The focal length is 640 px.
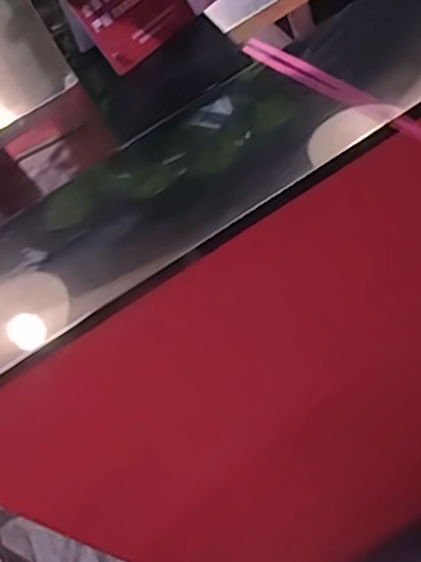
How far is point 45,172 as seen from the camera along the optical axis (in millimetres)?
2338

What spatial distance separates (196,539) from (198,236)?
26.91 inches

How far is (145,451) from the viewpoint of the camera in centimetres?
138.8

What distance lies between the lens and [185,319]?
1412 millimetres

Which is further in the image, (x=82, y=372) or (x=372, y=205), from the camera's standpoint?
(x=82, y=372)

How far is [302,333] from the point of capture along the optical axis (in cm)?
138.6

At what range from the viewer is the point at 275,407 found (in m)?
1.410

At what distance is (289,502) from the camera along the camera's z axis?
4.528ft

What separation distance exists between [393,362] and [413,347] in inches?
2.28

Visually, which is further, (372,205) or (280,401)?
(280,401)

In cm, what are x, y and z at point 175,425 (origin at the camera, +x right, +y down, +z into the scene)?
(-7.4, 31.1, 141.4)

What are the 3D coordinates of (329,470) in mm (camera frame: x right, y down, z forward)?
(258, 407, 1392)

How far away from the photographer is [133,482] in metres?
1.361

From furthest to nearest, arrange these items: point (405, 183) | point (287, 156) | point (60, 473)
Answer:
point (287, 156) > point (60, 473) > point (405, 183)

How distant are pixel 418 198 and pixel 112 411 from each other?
2.520 ft

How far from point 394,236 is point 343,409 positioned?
39.7 centimetres

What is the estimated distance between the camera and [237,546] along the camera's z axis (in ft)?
4.411

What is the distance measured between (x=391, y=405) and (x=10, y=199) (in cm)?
131.5

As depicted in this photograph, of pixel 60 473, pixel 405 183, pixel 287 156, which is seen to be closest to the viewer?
pixel 405 183

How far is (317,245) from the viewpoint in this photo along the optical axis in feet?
4.355

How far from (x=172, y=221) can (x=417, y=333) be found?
2.083 feet

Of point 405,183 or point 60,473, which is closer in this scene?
point 405,183

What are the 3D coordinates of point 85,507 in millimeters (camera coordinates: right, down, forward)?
(-244, 444, 1307)
